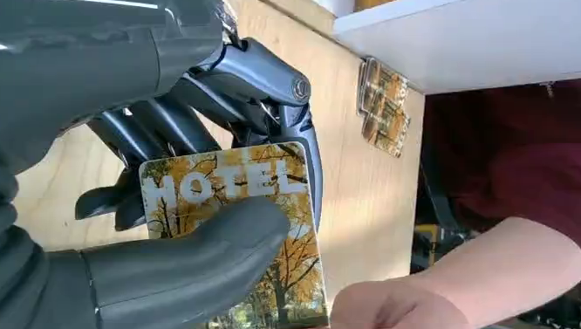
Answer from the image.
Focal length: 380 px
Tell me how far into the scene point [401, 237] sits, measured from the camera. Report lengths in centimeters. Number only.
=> 43.3
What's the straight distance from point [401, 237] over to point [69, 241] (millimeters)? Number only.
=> 347
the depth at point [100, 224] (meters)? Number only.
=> 0.199
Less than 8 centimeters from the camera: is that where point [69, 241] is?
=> No.
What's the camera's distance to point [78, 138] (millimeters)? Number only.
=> 191
